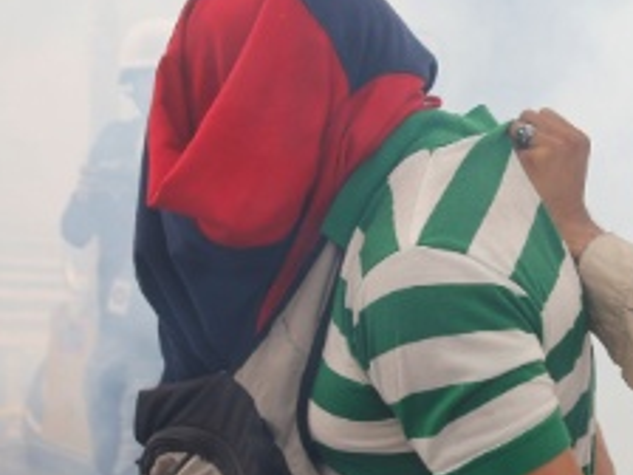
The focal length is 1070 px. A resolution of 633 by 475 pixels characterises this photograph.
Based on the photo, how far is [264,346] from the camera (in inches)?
49.6

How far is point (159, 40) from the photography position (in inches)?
186

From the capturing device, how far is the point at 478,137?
127 centimetres

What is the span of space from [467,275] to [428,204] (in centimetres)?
11

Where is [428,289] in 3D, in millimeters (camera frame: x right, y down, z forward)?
(111, 52, 1073)

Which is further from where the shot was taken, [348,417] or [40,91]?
[40,91]

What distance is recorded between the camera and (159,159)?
4.23ft

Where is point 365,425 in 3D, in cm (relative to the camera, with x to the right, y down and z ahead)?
(5, 20, 118)

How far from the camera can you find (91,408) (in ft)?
15.0

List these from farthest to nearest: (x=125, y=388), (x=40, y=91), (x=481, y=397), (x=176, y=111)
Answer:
1. (x=40, y=91)
2. (x=125, y=388)
3. (x=176, y=111)
4. (x=481, y=397)

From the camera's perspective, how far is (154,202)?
1.23 metres

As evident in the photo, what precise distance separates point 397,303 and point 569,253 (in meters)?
0.39

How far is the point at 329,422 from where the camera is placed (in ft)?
3.93

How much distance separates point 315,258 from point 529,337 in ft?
0.92

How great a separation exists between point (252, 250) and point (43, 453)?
4748 mm

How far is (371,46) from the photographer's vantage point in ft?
4.27

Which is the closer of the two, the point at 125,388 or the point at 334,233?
the point at 334,233

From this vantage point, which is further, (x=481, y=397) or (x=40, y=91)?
(x=40, y=91)

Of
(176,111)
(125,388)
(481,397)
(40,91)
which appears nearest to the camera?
(481,397)

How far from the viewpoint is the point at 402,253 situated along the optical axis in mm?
1096

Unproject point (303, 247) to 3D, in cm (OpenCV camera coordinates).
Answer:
(-1, 1, 125)

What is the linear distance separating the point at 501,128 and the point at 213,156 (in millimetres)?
362

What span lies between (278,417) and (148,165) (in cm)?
35
